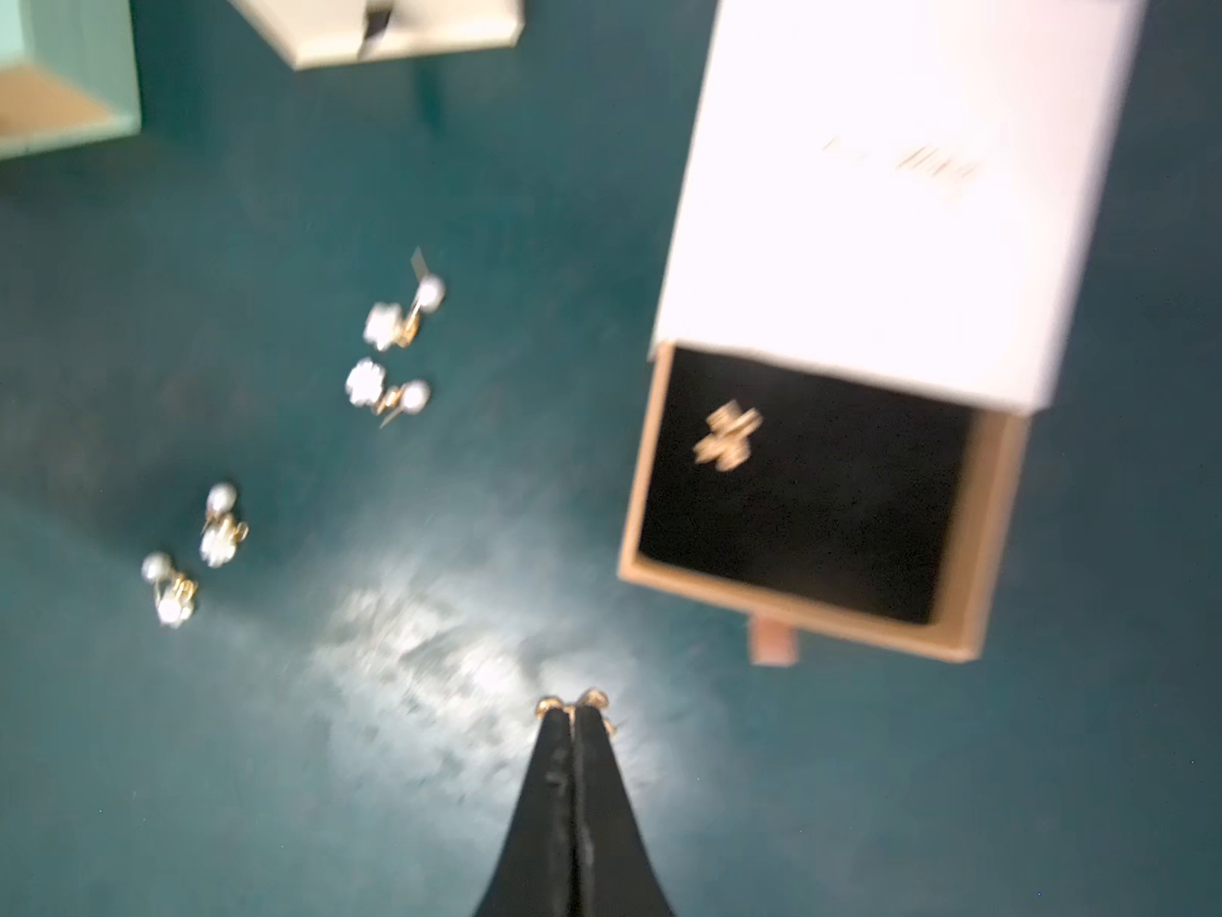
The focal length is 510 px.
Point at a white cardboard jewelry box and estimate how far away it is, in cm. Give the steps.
Pixel: (900, 147)
Edge pixels: (670, 251), (1065, 334)
Span in the image = √((1065 - 670)² + (334 - 251)²) = 404 px
True span ≈ 9.7 cm
Distance = focal length × true span / span in the image = 510 × 9.7 / 404 = 12.2 cm
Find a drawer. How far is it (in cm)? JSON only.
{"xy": [845, 536], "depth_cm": 14.6}
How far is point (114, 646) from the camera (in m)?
0.193
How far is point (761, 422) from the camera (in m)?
0.148
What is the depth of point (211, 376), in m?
0.188
